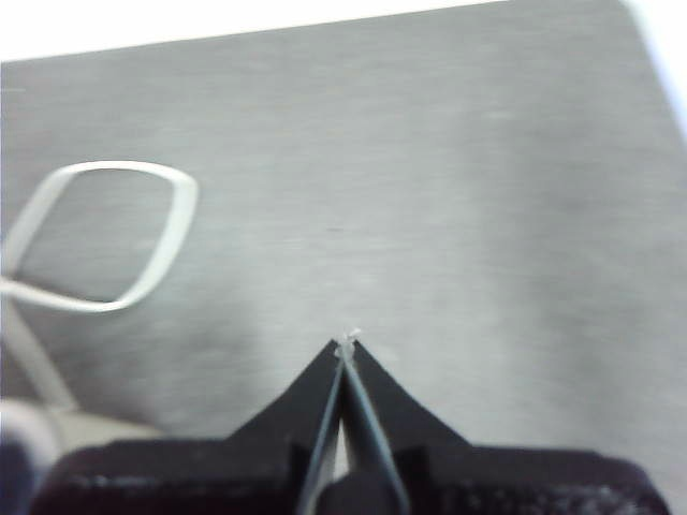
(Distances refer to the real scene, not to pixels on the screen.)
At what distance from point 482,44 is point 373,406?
22.87 inches

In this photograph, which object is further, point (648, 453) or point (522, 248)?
point (522, 248)

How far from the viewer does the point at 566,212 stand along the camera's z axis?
1.588ft

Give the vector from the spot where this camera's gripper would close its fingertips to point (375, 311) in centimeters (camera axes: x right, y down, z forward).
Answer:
(2.2, 2.7, 32.3)

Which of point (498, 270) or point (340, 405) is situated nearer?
point (340, 405)

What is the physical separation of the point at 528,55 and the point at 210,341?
1.560ft

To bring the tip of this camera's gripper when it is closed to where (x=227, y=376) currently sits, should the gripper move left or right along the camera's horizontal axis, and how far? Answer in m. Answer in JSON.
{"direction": "left", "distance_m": 0.114}

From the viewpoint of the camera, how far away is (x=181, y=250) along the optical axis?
1.623 ft

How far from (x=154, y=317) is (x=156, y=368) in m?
0.050

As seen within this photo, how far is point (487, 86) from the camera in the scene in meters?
0.553

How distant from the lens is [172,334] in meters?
0.460

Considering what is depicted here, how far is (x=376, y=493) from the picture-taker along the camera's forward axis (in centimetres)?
7.7

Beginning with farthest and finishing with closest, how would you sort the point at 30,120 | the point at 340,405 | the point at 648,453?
the point at 30,120, the point at 648,453, the point at 340,405

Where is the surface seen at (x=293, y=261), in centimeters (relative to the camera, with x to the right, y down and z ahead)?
(-5.9, 0.5, 48.3)

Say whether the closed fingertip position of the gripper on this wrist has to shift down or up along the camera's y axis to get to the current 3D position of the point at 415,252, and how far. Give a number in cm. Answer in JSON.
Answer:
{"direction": "up", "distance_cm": 2.9}

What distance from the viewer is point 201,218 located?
1.669ft

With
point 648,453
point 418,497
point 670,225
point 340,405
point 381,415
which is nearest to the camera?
point 418,497

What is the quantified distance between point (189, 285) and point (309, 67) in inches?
11.68

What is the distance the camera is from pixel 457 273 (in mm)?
467

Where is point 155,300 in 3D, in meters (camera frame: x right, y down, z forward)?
(-0.192, 0.044, 0.474)

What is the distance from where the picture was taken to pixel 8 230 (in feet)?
1.689

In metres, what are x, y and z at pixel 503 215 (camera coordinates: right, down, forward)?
(0.153, -0.041, 0.487)

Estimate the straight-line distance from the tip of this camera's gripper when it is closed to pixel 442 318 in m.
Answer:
0.329

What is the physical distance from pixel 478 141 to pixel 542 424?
0.956 ft

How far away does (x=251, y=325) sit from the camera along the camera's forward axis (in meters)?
0.460

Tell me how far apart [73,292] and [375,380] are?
47.2cm
